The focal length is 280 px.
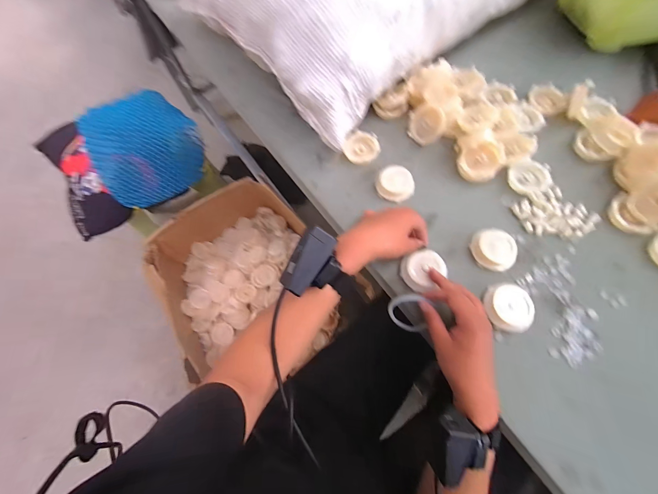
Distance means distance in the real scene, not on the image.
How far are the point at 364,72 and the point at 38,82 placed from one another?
8.014ft

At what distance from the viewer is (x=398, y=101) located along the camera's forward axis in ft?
1.539

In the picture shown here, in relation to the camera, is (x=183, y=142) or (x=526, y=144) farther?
(x=183, y=142)

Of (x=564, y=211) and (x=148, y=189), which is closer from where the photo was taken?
(x=564, y=211)

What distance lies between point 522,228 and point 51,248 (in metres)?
1.812

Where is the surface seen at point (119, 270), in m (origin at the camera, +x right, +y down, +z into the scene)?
(-0.920, 0.101, 1.220)

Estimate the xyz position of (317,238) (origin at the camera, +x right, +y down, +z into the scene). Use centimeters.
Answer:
(-1.1, -0.9, 27.4)

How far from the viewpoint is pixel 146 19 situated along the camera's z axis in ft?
3.136

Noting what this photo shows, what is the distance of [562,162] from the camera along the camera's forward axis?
0.458m

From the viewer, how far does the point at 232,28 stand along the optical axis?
0.443 m

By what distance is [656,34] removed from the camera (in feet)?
1.524

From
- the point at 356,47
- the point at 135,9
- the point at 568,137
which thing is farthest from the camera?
the point at 135,9

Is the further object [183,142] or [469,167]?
[183,142]

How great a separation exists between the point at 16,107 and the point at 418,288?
260.5cm

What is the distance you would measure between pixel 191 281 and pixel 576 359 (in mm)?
957

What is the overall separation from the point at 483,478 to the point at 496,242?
265 mm

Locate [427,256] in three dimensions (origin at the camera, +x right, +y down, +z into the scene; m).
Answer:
(0.133, 0.013, 0.373)

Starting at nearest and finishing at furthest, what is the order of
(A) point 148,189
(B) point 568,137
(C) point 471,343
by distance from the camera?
(C) point 471,343 < (B) point 568,137 < (A) point 148,189

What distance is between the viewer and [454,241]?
0.443 m

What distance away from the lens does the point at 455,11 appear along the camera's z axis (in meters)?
0.409

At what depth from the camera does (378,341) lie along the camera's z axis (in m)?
0.466

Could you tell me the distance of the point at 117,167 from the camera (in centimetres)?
72.6

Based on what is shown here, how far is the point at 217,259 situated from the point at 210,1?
25.89 inches
